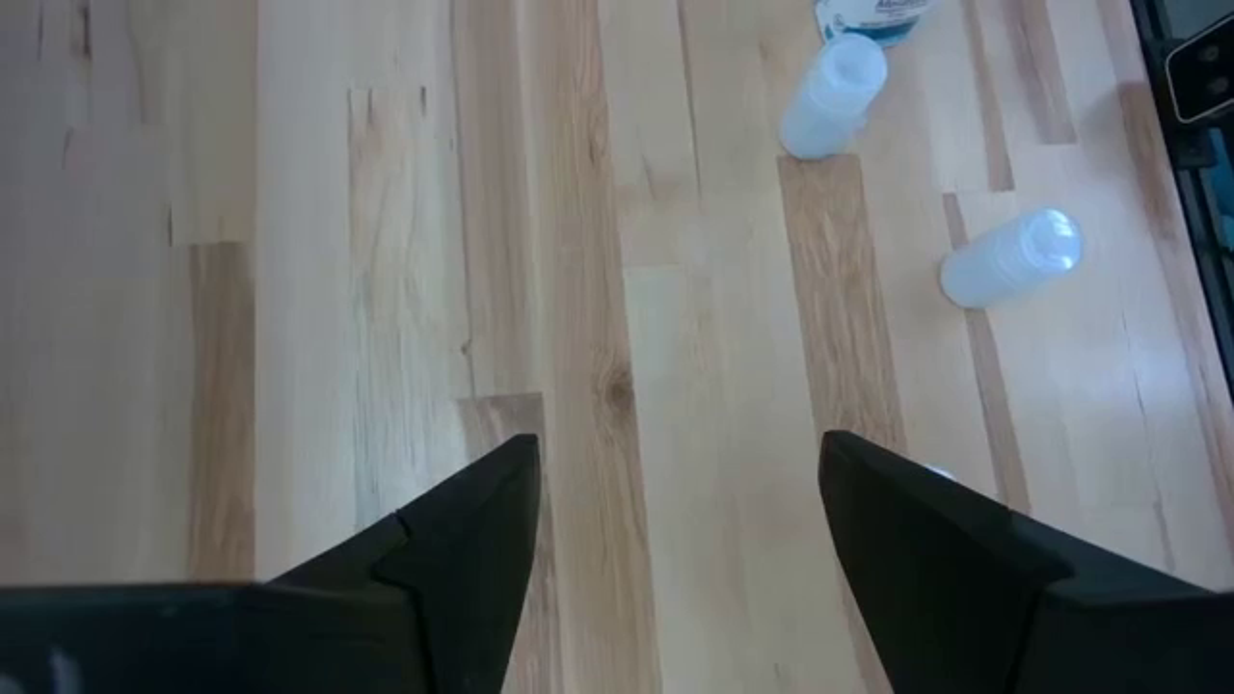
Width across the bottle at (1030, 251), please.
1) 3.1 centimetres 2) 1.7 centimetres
1
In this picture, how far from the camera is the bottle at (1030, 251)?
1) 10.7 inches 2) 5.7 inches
1
